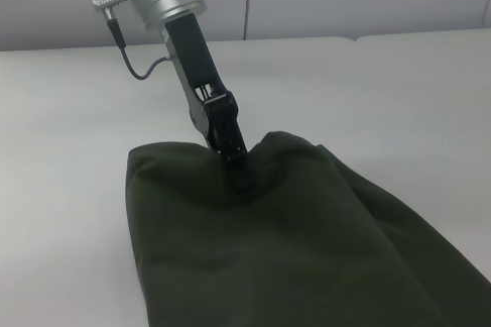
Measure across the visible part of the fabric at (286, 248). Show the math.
True size ≈ 24.8 cm
Edges: (133, 248), (454, 248)
Size in pixels = 454 − 133 = 321 px
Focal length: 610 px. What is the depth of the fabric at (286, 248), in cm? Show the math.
Depth = focal length × true size / size in pixels = 610 × 24.8 / 321 = 47.1 cm
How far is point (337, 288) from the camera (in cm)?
43.6
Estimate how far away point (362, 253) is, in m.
0.464
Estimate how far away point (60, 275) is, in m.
0.447
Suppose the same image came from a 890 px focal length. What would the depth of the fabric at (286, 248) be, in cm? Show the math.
Depth = focal length × true size / size in pixels = 890 × 24.8 / 321 = 68.8 cm
